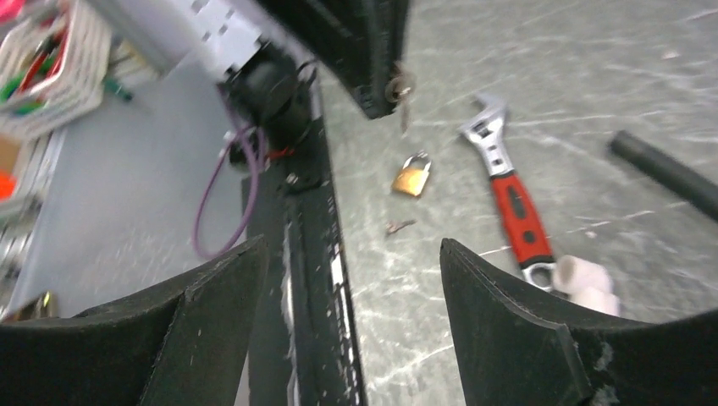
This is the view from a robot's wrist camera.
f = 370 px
With x increasing rightward, is the step dx from the image centre to the white fitting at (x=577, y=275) positive?
Yes
In a sideways sweep starting at the far left edge of the camera view, does the gripper line up with the white fitting after or before its current spot?
After
